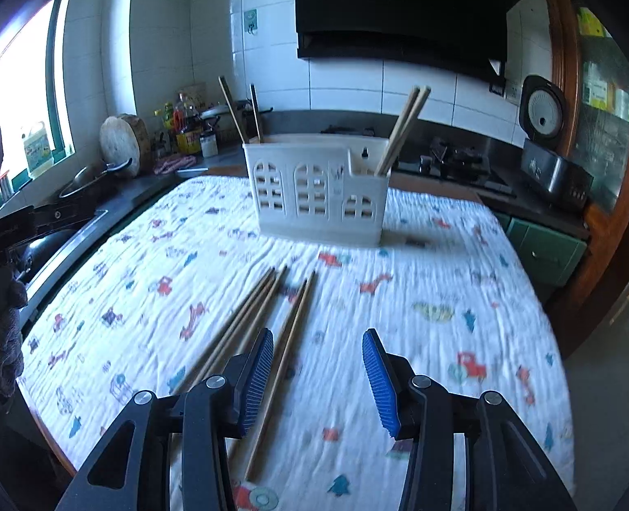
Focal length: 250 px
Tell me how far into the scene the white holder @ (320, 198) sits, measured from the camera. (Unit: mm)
The estimated depth of the white holder @ (320, 198) from the camera is 322mm.

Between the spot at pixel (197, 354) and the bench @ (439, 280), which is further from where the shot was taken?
Comparing the bench @ (439, 280) with the spot at pixel (197, 354), the object at greater depth is the bench @ (439, 280).

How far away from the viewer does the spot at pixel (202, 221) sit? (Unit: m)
From the lens, the spot at pixel (202, 221) is about 0.438m away.

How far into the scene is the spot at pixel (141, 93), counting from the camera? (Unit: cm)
From the lens, the spot at pixel (141, 93) is about 74.0cm away.

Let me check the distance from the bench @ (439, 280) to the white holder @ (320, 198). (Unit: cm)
A straight line from the bench @ (439, 280) to the white holder @ (320, 198) would be 18.7cm long.

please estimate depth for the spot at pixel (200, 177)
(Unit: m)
The spot at pixel (200, 177) sits 0.639m from the camera.

